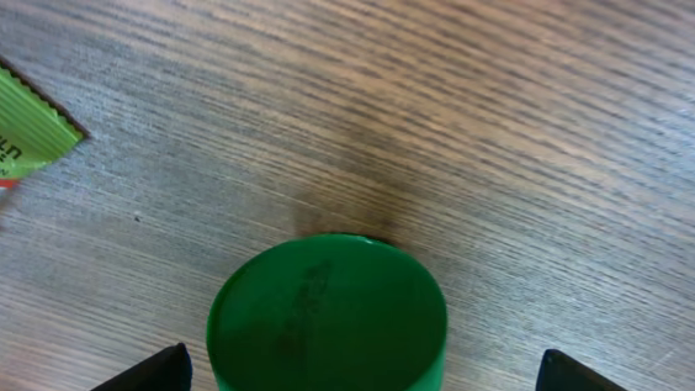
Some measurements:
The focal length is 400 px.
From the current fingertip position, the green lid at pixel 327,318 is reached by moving 0.9 cm to the left, 0.6 cm up and 1.1 cm forward.
